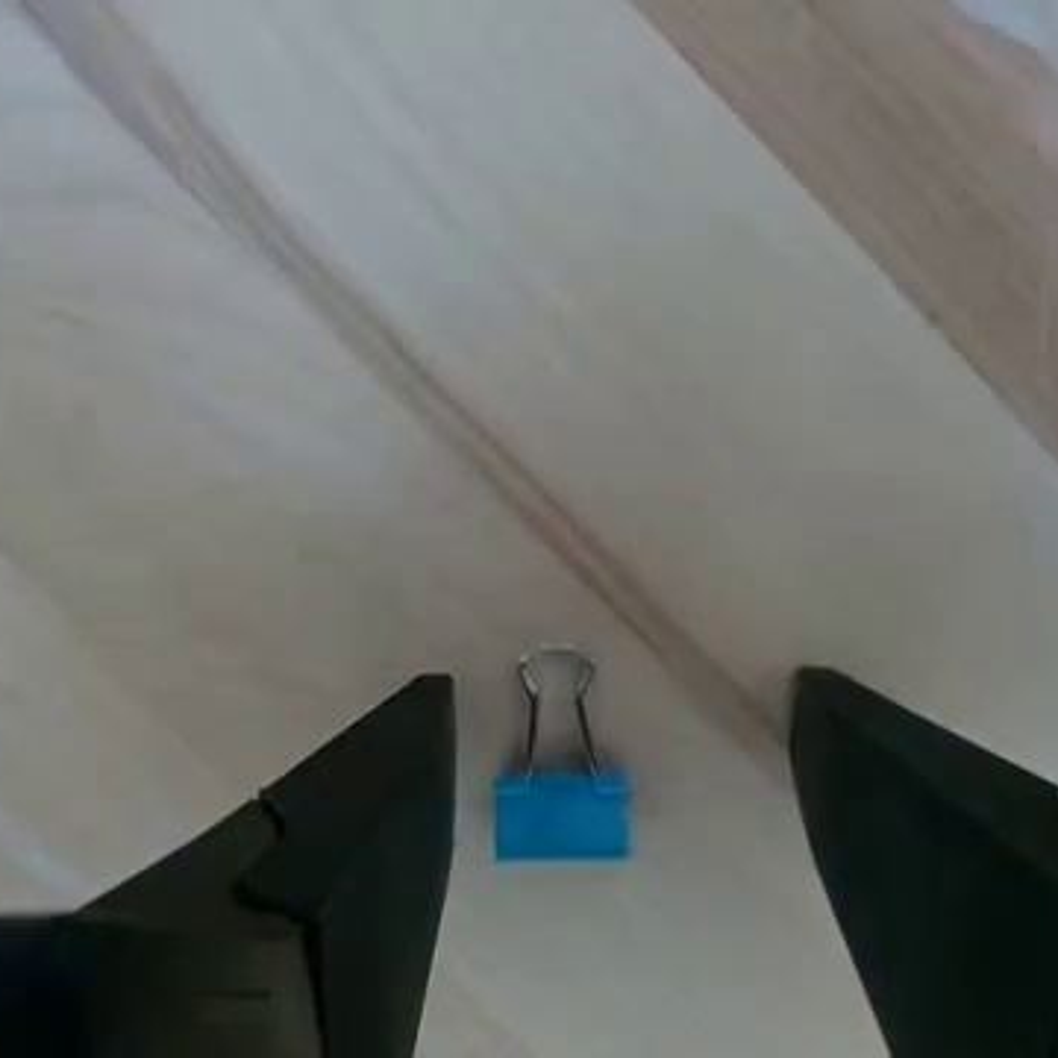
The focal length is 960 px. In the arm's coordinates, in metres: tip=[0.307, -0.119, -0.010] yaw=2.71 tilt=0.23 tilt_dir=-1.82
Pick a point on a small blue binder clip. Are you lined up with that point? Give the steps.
Small blue binder clip: pixel (562, 809)
Going straight down, the gripper lands at: (615, 704)
Offset right in the picture: about -0.006 m
Offset up in the picture: about -0.011 m
Picture right, in the arm's axes = (cos(yaw), sin(yaw)) = (cos(2.71), sin(2.71)) = (-0.908, 0.418)
Picture up, in the arm's axes = (-sin(yaw), cos(yaw)) = (-0.418, -0.908)
Move = offset right * picture right + offset up * picture up = -0.006 * (-0.908, 0.418) + (-0.011) * (-0.418, -0.908) = (0.010, 0.007) m
Target = tip + move = (0.307, -0.119) + (0.010, 0.007) = (0.317, -0.112) m
Length of the move = sqrt(0.010^2 + 0.007^2) = 0.012 m
Lined up (within 0.02 m)? 0.012 < 0.02, so yes
